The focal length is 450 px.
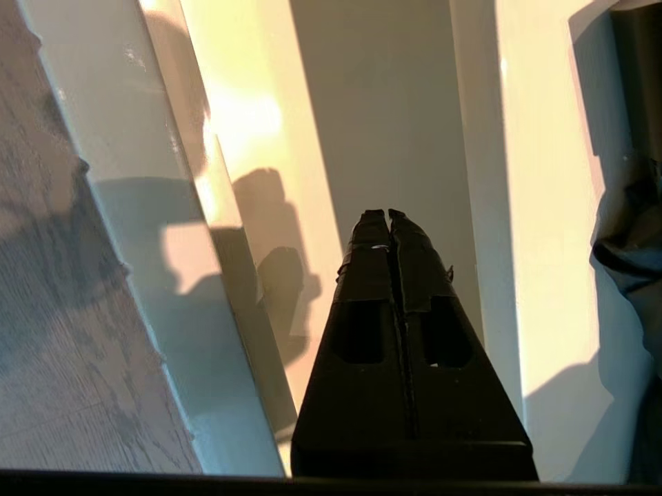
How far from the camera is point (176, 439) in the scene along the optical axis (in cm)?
56.6

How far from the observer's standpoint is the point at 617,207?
138 millimetres

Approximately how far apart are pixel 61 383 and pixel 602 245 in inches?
21.65

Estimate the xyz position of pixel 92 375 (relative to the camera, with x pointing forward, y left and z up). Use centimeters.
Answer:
(51.0, 26.9, -14.5)

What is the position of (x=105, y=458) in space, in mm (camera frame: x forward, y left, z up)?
(539, 270, -253)

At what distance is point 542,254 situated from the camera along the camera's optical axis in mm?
133

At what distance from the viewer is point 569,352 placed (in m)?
0.148

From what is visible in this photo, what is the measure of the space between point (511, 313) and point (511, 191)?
0.131ft

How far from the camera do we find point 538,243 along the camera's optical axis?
0.131 m

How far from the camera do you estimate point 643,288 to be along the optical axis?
0.436ft

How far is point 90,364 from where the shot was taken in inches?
19.89

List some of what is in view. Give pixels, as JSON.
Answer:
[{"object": "drawer", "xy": [247, 118]}]

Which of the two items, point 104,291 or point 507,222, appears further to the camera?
point 104,291

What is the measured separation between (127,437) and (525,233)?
1.844ft

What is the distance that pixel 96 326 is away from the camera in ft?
1.631

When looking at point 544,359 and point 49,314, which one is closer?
point 544,359

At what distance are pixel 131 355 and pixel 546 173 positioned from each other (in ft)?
1.673

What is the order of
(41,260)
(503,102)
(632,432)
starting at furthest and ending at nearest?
(41,260) → (632,432) → (503,102)
